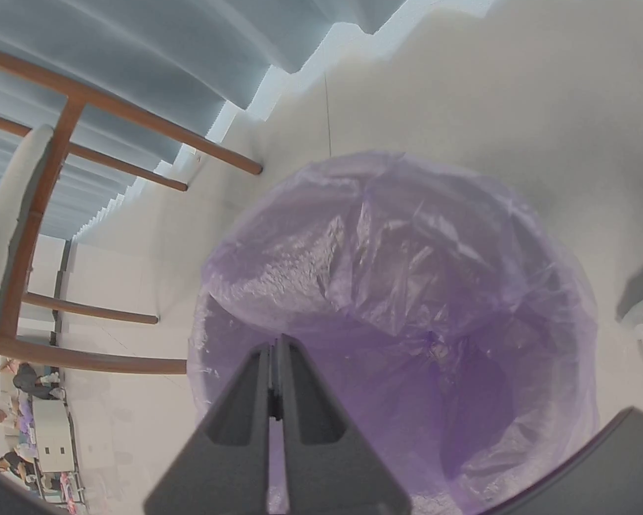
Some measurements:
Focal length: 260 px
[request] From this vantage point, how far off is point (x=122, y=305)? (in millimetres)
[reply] 894
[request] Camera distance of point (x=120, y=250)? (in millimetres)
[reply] 1007
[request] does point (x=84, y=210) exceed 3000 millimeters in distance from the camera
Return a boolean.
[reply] False
